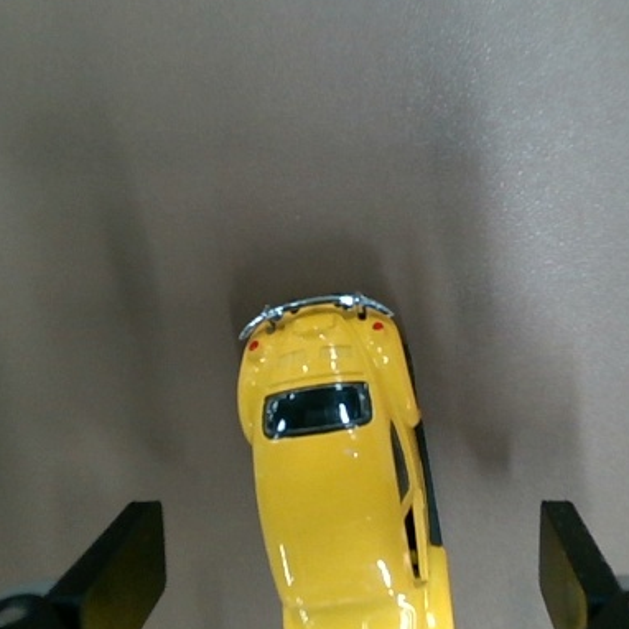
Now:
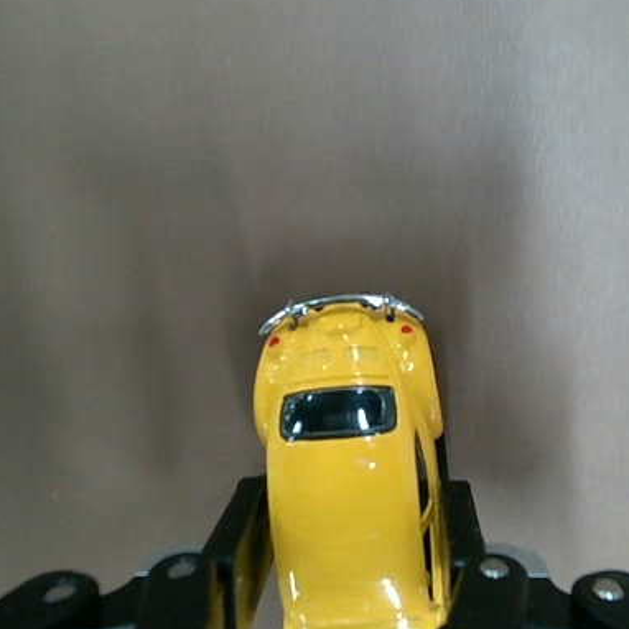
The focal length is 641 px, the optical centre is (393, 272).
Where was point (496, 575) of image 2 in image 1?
on the gripper
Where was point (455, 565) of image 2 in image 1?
on the gripper
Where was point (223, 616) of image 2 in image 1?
on the gripper
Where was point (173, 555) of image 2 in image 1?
on the gripper
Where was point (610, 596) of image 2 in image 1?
on the gripper
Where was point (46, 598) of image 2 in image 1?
on the gripper
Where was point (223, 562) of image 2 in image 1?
on the gripper
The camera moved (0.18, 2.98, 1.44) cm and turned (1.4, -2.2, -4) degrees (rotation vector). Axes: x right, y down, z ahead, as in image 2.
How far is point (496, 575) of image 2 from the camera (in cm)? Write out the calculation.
In image 1: it moves with the camera, so can't triangulate
Estimated depth: about 11.3 cm
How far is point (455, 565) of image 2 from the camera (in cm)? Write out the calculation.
In image 1: it moves with the camera, so can't triangulate
Estimated depth: about 12.1 cm
